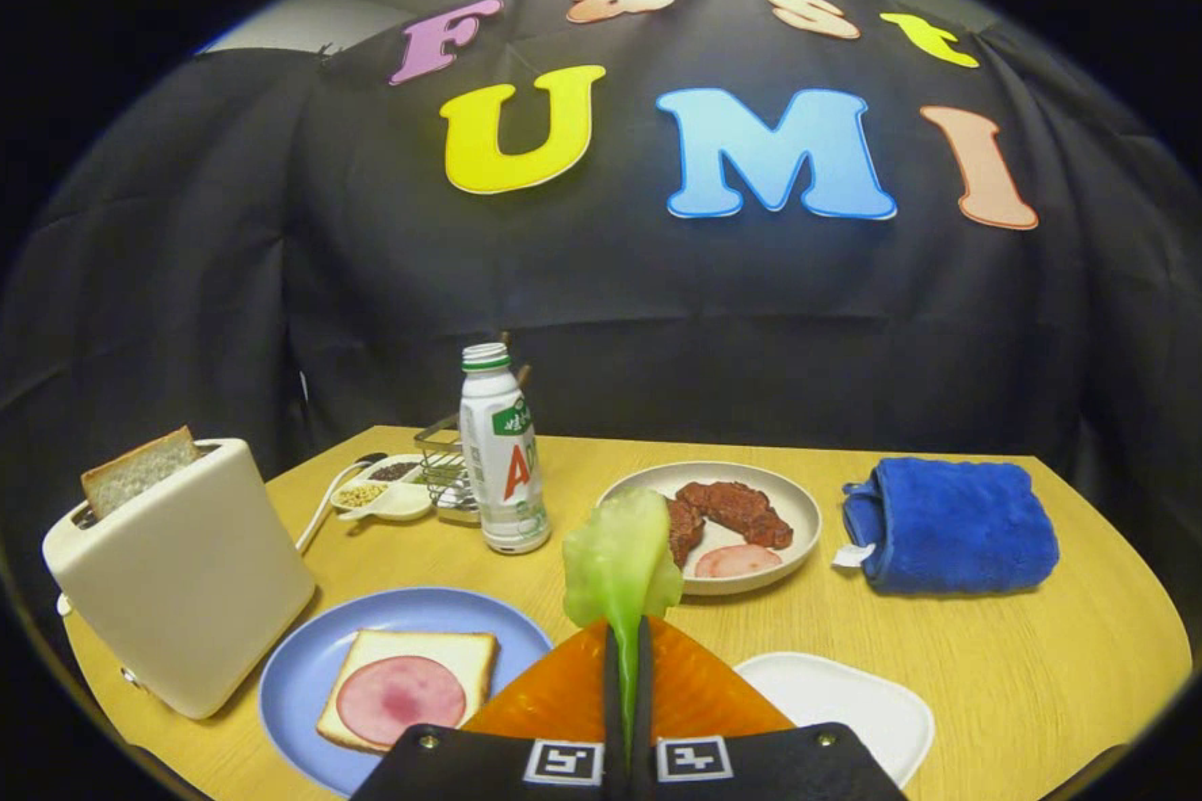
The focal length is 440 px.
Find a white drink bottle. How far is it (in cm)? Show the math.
Location: (503, 452)
Edges: (464, 454), (536, 442)
Size in pixels = √((536 - 464)² + (454 - 442)²) = 73 px
Physical size ≈ 6.5 cm
Distance from the camera = focal length · physical size / size in pixels = 440 · 6.5 / 73 = 39.2 cm
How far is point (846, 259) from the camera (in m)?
0.563
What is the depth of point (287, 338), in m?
0.819
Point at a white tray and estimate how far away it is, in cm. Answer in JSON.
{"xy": [843, 709], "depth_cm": 19.5}
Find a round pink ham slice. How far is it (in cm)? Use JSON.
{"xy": [403, 698], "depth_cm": 19.0}
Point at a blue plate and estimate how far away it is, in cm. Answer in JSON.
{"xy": [315, 656], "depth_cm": 21.9}
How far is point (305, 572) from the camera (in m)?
0.297
